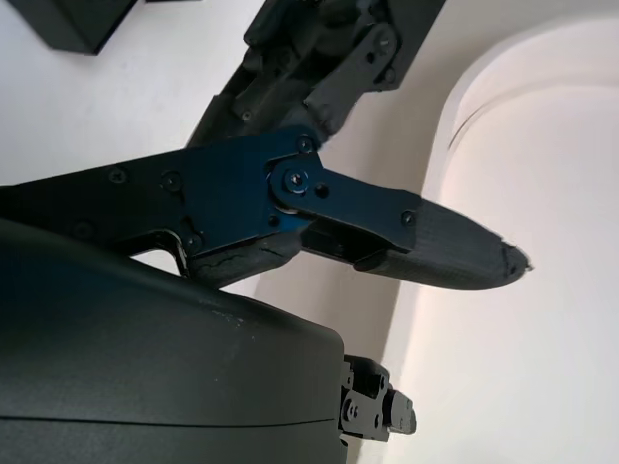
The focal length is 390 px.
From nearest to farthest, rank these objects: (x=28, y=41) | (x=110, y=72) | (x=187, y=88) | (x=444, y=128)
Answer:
1. (x=28, y=41)
2. (x=110, y=72)
3. (x=187, y=88)
4. (x=444, y=128)

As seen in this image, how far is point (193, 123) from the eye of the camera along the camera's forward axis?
403 mm

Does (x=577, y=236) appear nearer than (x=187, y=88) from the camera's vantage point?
No

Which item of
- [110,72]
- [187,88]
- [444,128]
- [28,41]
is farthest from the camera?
[444,128]

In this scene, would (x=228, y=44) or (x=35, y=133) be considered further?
(x=228, y=44)

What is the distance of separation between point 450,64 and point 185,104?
1.786 ft

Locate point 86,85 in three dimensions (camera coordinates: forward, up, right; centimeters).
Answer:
(28.1, 10.4, -15.9)

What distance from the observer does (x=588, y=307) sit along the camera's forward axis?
0.486m

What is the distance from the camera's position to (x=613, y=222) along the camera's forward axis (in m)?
0.499

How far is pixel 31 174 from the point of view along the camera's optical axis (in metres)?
0.263

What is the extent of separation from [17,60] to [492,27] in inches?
28.24

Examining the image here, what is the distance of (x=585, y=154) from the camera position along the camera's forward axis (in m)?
0.529

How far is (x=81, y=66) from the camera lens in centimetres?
27.3

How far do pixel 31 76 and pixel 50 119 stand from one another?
0.094 ft

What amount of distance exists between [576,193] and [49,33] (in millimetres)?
592

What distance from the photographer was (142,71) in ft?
1.060

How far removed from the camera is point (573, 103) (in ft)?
1.797

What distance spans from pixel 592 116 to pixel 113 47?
593mm

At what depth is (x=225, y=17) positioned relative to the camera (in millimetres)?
402

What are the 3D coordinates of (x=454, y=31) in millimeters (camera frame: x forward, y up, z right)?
(729, 376, 272)

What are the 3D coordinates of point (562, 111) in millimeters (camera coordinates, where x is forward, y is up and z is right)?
(549, 171, 360)

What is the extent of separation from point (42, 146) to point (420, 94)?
2.148ft
